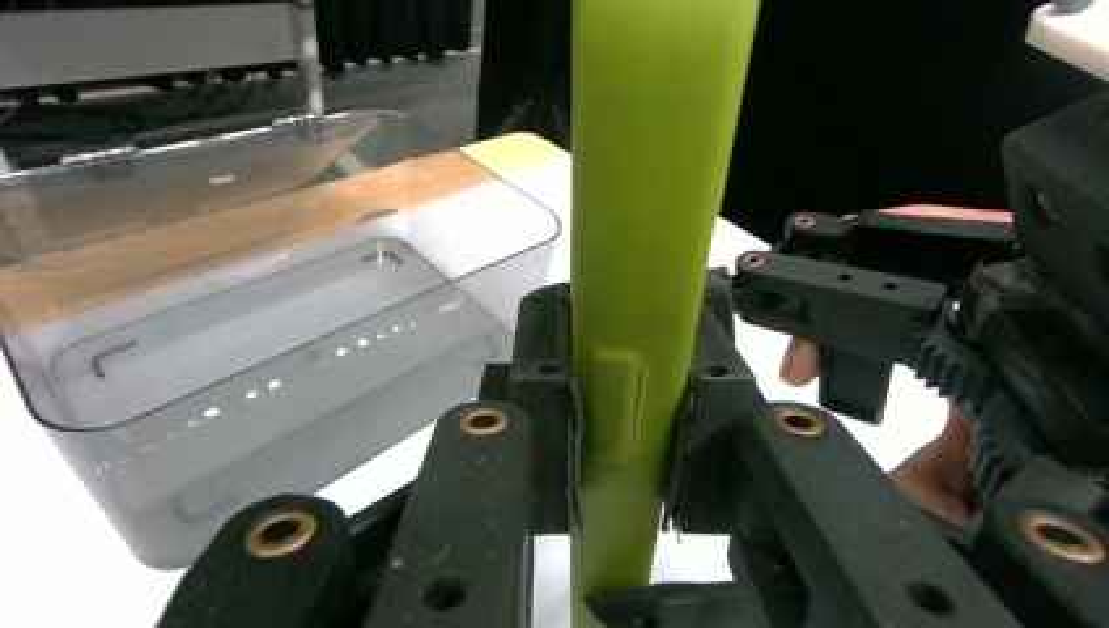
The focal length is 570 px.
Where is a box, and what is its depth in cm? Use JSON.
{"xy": [268, 278], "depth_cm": 37.3}
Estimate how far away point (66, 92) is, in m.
1.595
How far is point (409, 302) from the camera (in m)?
0.239
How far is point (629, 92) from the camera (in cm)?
5.6
